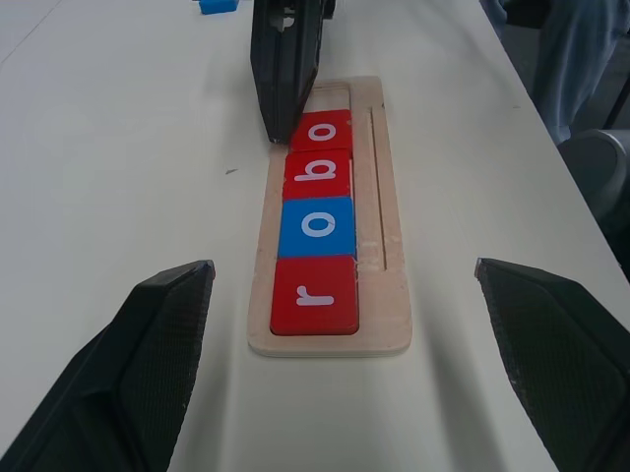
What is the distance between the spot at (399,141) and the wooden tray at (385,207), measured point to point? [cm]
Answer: approx. 4.9 centimeters
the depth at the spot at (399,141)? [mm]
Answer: approx. 187 millimeters
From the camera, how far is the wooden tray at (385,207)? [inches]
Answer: approx. 6.1 inches
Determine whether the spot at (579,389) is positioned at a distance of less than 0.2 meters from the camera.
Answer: yes
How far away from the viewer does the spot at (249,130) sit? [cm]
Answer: approx. 20.5 centimeters
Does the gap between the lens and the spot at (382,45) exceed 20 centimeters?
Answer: yes
